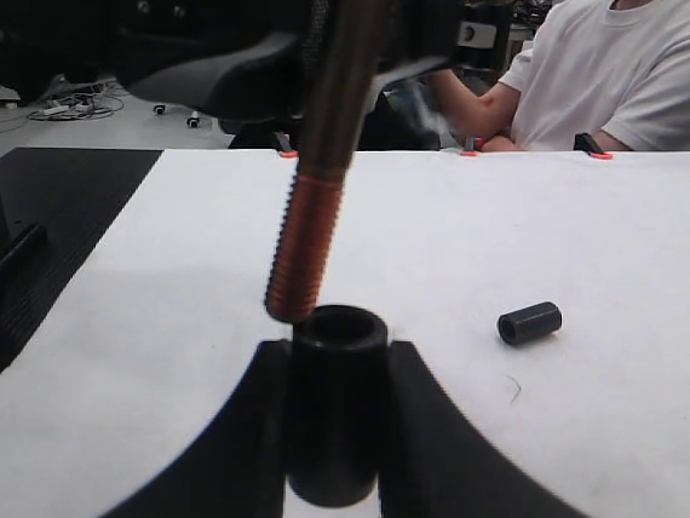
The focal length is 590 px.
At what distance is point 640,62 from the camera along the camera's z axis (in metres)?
0.75

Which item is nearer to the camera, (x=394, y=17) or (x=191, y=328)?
(x=394, y=17)

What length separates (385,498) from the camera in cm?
10.0

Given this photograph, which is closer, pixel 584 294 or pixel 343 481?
pixel 343 481

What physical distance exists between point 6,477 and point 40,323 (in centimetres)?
11.5

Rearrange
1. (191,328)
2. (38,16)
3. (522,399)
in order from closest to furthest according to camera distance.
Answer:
(38,16) → (522,399) → (191,328)

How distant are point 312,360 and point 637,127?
746mm

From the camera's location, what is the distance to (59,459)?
0.850 feet

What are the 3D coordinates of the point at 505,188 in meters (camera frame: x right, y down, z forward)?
(0.148, -0.065, 0.544)

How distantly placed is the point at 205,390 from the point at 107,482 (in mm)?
63

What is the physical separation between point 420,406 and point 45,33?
12.1 cm

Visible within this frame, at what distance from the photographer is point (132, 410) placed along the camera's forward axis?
11.21 inches

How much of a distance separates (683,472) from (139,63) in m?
0.27

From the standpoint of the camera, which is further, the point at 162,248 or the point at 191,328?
the point at 162,248

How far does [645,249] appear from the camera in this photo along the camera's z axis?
17.40 inches

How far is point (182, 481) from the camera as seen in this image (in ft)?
0.23

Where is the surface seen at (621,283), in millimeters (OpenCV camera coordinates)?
(183, 16, 397)

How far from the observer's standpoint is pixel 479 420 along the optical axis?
0.28m

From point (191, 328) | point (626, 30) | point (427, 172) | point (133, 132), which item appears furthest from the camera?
point (133, 132)

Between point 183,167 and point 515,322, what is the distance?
1.228 ft

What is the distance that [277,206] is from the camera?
50.0cm

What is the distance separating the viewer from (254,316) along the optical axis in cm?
35.5

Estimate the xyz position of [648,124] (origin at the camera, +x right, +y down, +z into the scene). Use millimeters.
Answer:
(368, -165, 720)
